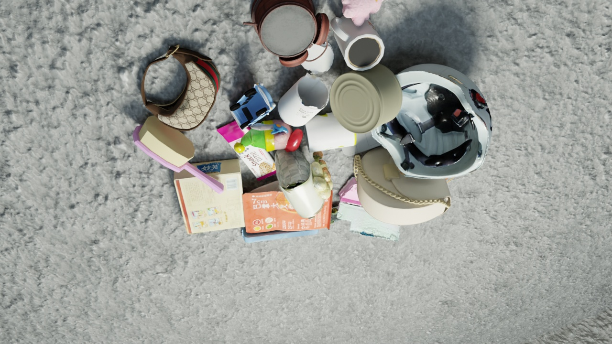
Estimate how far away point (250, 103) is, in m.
0.853
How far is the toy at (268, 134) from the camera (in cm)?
94.5
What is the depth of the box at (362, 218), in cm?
122.7
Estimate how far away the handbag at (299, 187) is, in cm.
100.5
